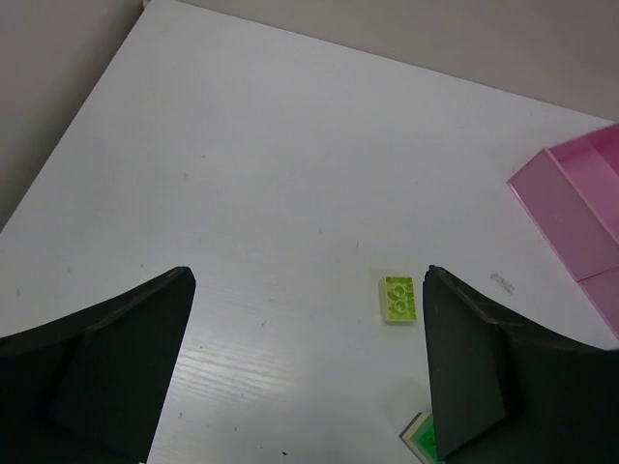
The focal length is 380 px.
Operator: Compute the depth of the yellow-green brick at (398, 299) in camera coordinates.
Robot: Roughly 39.5 cm.
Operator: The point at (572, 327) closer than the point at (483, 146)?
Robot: Yes.
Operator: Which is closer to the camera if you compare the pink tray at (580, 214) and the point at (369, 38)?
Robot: The pink tray at (580, 214).
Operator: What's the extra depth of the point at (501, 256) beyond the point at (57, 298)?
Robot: Roughly 8.1 cm.
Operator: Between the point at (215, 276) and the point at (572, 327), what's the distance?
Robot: Roughly 40.3 cm.
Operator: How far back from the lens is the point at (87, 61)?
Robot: Roughly 49.2 cm.
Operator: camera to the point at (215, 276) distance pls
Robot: Roughly 39.9 cm.
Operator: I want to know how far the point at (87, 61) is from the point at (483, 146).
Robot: Roughly 54.0 cm.
